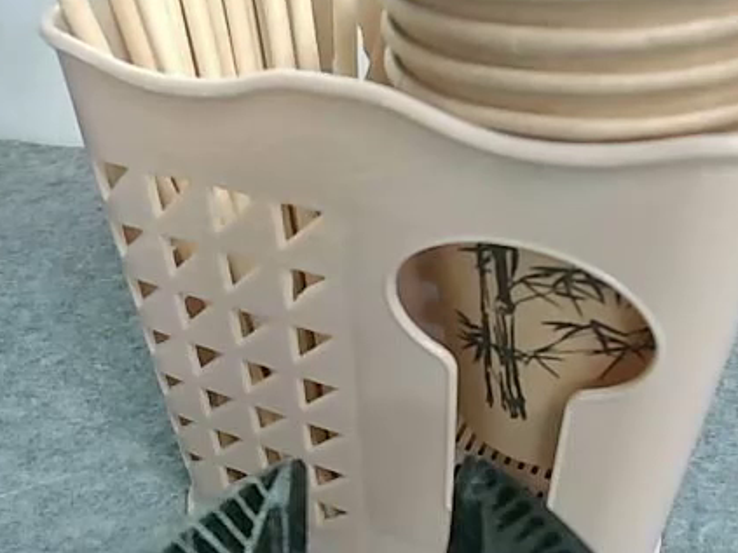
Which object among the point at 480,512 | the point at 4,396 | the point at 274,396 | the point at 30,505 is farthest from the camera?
the point at 4,396

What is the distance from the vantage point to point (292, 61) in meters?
0.212

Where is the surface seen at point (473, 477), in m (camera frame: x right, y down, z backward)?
(0.016, 0.031, -0.121)

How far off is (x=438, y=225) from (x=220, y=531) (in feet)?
0.210

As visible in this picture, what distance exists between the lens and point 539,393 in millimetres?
160

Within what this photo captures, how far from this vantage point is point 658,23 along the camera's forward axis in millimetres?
109

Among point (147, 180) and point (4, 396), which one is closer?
point (147, 180)

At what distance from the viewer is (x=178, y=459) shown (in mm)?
274

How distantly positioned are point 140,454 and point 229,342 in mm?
110

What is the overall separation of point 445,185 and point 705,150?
0.041 meters

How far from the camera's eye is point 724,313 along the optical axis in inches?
5.28

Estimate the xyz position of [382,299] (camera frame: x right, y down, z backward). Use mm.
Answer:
(3, 5, -157)

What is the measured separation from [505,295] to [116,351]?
0.219 m

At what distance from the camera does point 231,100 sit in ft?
0.474

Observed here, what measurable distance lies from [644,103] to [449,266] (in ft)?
0.166

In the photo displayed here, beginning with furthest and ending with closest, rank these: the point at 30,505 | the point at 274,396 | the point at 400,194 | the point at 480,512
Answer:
the point at 30,505 > the point at 274,396 > the point at 400,194 > the point at 480,512

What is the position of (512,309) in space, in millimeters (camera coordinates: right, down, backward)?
(27, 6, -150)

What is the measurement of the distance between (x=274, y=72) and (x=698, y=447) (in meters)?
0.210

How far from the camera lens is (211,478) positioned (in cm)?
23.2

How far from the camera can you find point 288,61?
0.211m

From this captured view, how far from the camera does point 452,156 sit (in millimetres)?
130

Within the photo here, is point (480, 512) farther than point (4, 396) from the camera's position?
No

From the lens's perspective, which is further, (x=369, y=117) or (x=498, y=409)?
(x=498, y=409)
